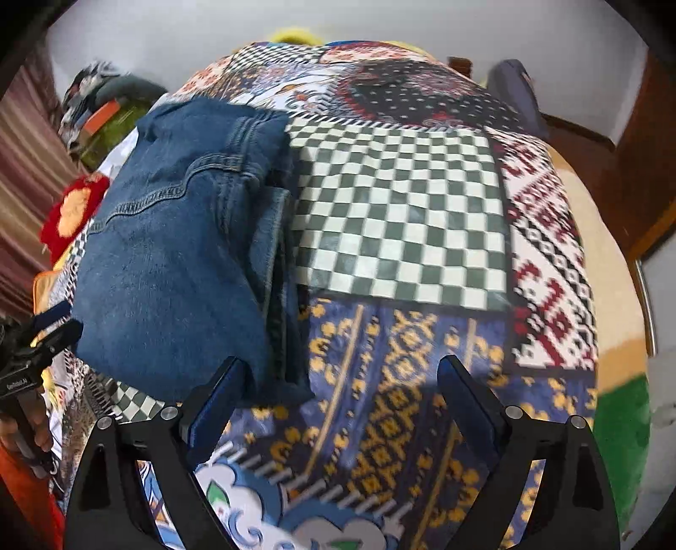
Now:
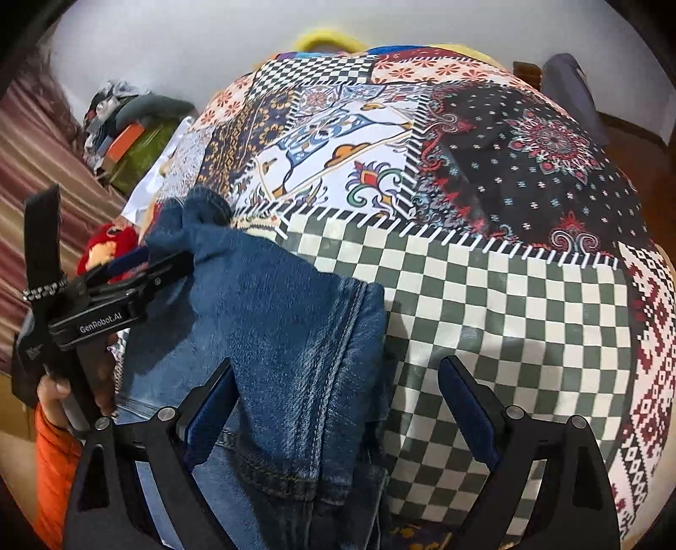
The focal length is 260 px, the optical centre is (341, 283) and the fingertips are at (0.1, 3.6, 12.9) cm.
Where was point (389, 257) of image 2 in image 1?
[307, 128]
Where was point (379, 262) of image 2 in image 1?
[300, 130]
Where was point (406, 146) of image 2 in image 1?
[329, 84]
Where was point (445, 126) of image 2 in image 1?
[359, 77]
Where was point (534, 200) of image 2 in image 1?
[413, 106]
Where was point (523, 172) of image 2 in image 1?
[408, 95]
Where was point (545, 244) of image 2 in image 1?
[418, 124]
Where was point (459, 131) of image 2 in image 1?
[368, 79]
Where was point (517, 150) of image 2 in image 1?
[407, 87]
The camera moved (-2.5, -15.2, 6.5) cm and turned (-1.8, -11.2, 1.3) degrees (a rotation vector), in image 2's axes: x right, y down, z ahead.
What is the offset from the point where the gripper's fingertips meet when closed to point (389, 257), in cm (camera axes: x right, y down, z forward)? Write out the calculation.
Match in image 1: (307, 128)
Lens distortion: too large to triangulate
Depth by eye ≈ 17.0 cm
Right of the camera = (x − centre x) × depth / focal length = (389 − 341) × 17.0 / 260 = 3.1 cm
Down from the camera = (y − centre y) × depth / focal length = (257 − 283) × 17.0 / 260 = -1.7 cm
From the fingertips = (right, down, depth) − fingertips = (3.1, -1.7, 17.0) − (0.1, 3.6, 12.9) = (3.0, -5.3, 4.1) cm
Is that point where the fingertips would close? no
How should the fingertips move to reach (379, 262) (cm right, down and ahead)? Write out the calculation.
Match in image 1: (300, 130)
Lens distortion: too large to triangulate
Depth by eye ≈ 17.0 cm
Right of the camera = (x − centre x) × depth / focal length = (379 − 341) × 17.0 / 260 = 2.5 cm
Down from the camera = (y − centre y) × depth / focal length = (262 − 283) × 17.0 / 260 = -1.4 cm
From the fingertips = (right, down, depth) − fingertips = (2.5, -1.4, 17.0) − (0.1, 3.6, 12.9) = (2.4, -5.0, 4.1) cm
Is that point where the fingertips would close? no
